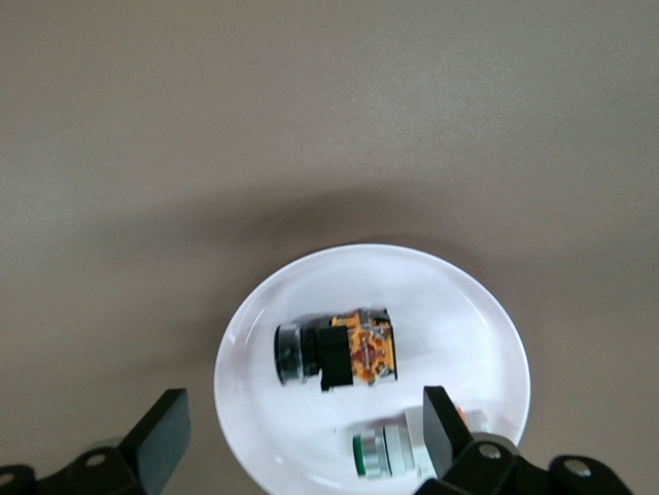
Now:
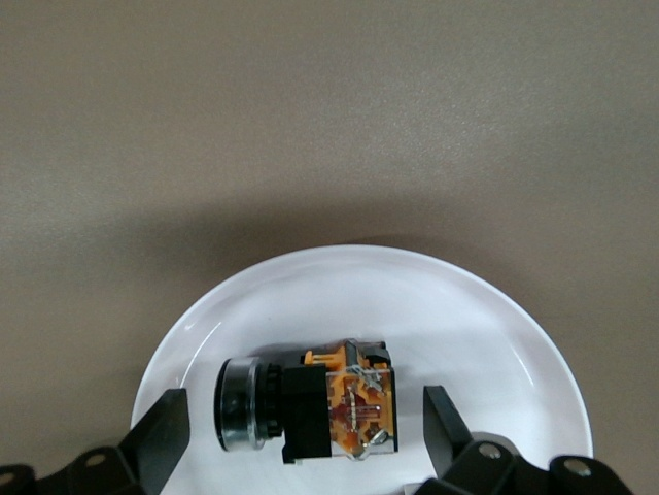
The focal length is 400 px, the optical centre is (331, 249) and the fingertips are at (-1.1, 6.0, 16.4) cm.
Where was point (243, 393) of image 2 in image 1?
[293, 346]
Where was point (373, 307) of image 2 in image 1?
[377, 285]
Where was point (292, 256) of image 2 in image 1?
[317, 254]
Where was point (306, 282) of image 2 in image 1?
[328, 270]
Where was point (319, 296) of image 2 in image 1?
[339, 279]
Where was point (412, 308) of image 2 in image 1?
[403, 284]
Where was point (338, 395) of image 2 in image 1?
[356, 345]
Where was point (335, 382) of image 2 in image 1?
[353, 336]
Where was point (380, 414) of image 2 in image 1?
[384, 356]
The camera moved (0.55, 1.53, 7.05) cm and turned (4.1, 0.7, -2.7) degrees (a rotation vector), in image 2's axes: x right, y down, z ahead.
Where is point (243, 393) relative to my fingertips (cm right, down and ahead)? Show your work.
Match in image 1: (293, 346)
Lens distortion: small
Without the rotation = (293, 346) rotated by (-4.1, -0.7, 2.7) degrees = (282, 375)
Disparity in x = 282 − 243 = 39 px
Pixels from centre = 282 − 331 = -49 px
Depth = (focal length × move right − pixels from centre × move ahead) ÷ disparity = (400 × 0.55 − (-49) × 7.05) ÷ 39 = (220 − (-345.45)) ÷ 39 = 565.45 ÷ 39 = 14.5 cm
Right of the camera = (x − centre x) × depth ÷ focal length = (243 − 331) × 14.5 ÷ 400 = -3.2 cm
Down from the camera = (y − centre y) × depth ÷ focal length = (393 − 249) × 14.5 ÷ 400 = 5.2 cm
Offset = (right, down, depth) − fingertips = (-3.2, 5.2, 14.5) − (-1.1, 6.0, 16.4) = (-2.1, -0.8, -1.9) cm
Would the fingertips close on that exact spot? maybe
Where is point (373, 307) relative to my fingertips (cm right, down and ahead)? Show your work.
Match in image 1: (377, 285)
Lens distortion: small
Without the rotation = (377, 285) rotated by (-4.1, -0.7, 2.7) degrees = (370, 316)
Disparity in y = 316 − 307 = 9 px, too small to triangulate
Estimated depth ≈ 16.2 cm
Right of the camera = (x − centre x) × depth ÷ focal length = (373 − 331) × 16.2 ÷ 400 = 1.7 cm
Down from the camera = (y − centre y) × depth ÷ focal length = (307 − 249) × 16.2 ÷ 400 = 2.3 cm
Offset = (right, down, depth) − fingertips = (1.7, 2.3, 16.2) − (-1.1, 6.0, 16.4) = (2.8, -3.7, -0.2) cm
Would the fingertips close on that exact spot? no
